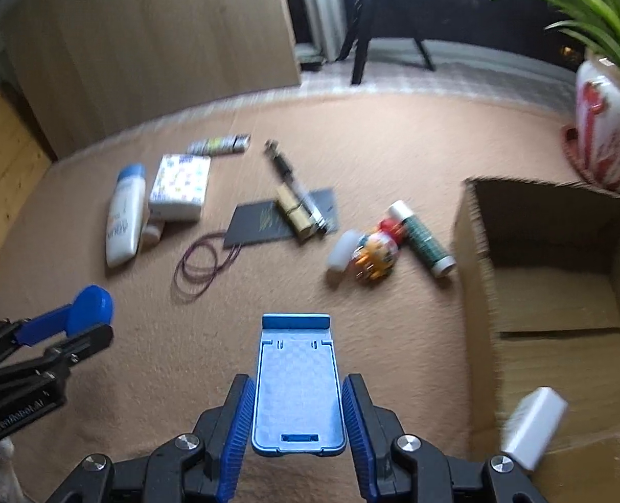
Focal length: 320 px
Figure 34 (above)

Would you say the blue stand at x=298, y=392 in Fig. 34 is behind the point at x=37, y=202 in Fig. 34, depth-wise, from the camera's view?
No
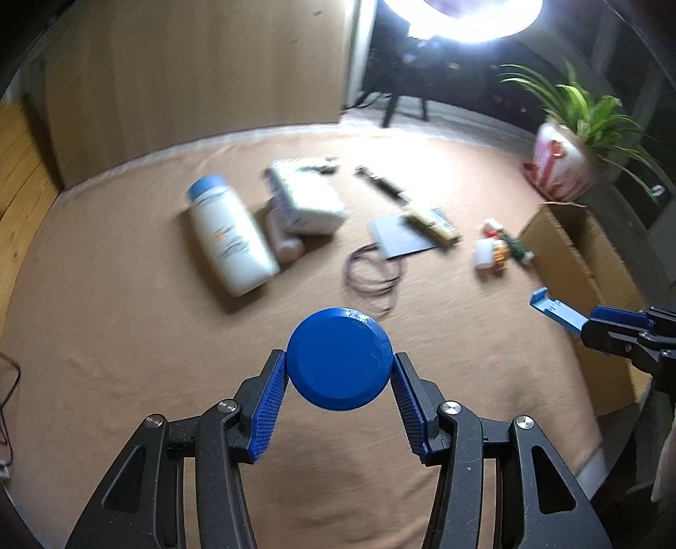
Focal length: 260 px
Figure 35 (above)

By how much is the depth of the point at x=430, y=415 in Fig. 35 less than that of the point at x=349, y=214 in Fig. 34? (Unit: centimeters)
19.2 centimetres
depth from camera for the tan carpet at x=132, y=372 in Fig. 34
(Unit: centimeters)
Roughly 21.7 centimetres
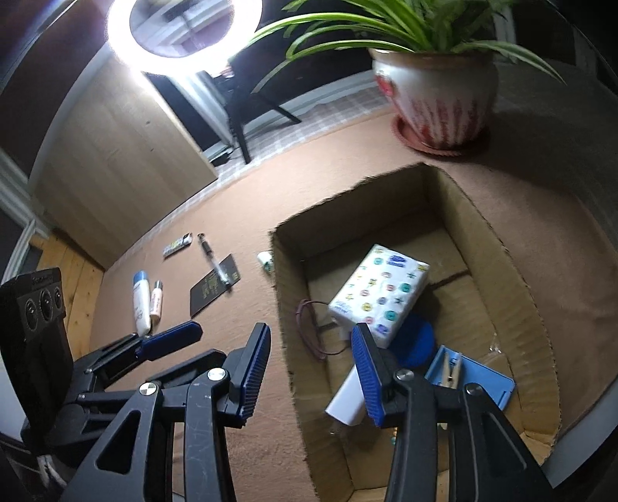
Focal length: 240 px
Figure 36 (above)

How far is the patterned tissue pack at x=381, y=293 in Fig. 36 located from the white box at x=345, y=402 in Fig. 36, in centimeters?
Roughly 8.5 centimetres
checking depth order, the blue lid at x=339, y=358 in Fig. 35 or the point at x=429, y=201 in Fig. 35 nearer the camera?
The blue lid at x=339, y=358 in Fig. 35
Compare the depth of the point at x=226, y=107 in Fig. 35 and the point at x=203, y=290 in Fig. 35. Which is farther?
The point at x=226, y=107 in Fig. 35
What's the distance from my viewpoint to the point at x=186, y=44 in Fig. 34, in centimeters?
Roughly 38.5 centimetres
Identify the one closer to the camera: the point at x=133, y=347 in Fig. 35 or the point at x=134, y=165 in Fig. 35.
The point at x=133, y=347 in Fig. 35
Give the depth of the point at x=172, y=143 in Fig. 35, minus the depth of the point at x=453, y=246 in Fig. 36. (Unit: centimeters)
11.3 centimetres
